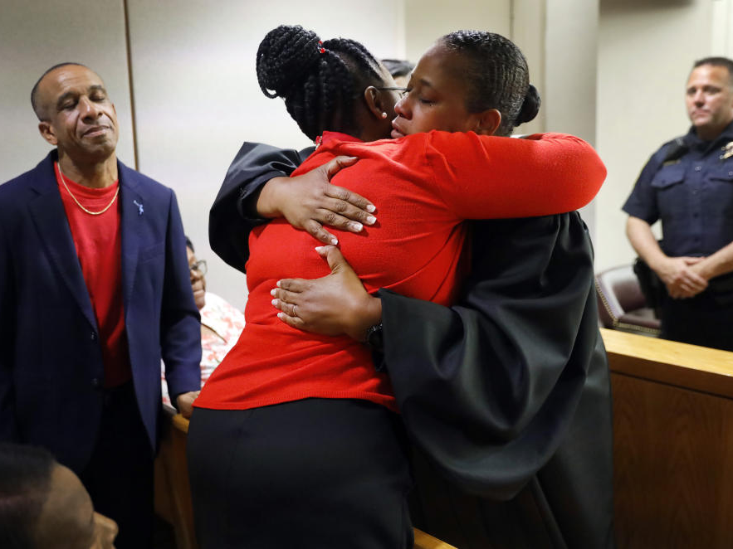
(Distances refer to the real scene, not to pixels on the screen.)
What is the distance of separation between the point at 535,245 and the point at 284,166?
0.55 m

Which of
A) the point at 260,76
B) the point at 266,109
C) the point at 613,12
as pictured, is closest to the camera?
the point at 260,76

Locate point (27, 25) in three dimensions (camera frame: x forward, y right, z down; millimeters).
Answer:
(2566, -1298, -956)

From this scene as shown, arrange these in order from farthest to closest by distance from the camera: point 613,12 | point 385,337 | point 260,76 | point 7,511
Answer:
point 613,12 > point 260,76 > point 385,337 > point 7,511

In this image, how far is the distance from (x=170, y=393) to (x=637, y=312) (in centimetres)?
295

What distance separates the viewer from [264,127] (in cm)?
331

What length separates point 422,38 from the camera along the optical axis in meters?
4.02

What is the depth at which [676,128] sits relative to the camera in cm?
509

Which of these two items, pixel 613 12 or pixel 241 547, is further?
pixel 613 12

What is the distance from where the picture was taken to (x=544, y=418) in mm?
1178

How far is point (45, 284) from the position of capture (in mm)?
1684

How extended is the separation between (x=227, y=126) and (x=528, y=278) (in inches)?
93.9

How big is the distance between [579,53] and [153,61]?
283 cm

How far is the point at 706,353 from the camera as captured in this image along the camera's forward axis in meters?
1.77

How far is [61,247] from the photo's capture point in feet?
5.59

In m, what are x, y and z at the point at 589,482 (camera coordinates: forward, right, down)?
(1.30, 0.43, 0.40)

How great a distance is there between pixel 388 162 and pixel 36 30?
7.14 ft

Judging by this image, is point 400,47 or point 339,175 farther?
point 400,47

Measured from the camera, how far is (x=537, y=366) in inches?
42.6

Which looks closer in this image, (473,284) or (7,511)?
(7,511)

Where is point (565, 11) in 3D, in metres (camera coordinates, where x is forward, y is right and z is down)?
(4.37, 1.28, -1.70)

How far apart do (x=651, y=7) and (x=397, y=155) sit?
15.4 feet

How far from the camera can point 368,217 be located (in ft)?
3.36
